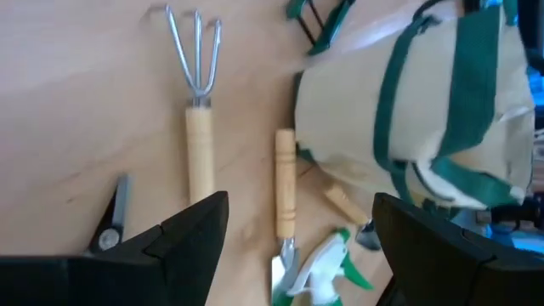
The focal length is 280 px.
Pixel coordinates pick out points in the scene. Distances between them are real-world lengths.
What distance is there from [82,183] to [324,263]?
0.716 ft

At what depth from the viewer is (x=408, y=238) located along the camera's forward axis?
0.082 m

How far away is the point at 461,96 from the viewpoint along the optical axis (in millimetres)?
165

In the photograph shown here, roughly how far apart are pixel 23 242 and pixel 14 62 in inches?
3.56

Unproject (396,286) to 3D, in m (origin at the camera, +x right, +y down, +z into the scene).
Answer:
(0.181, 0.193, 0.406)

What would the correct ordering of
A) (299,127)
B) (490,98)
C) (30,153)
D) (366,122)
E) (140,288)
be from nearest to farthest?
(140,288), (30,153), (490,98), (366,122), (299,127)

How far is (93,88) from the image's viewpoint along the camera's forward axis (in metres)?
0.156

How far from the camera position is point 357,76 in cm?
20.7

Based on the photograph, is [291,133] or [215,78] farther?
[291,133]

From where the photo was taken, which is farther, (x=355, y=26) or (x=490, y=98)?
(x=355, y=26)

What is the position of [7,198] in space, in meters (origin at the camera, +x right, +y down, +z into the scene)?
(-0.132, 0.021, 0.135)

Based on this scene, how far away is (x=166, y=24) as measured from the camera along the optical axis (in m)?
0.181

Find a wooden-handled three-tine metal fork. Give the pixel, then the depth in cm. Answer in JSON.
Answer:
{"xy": [197, 110], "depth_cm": 18.1}

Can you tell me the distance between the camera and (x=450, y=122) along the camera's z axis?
0.548ft

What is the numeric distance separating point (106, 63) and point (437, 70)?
0.664 feet

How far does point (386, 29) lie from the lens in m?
0.366

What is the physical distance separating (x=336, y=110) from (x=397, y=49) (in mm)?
59

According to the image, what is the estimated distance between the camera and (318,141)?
230 millimetres
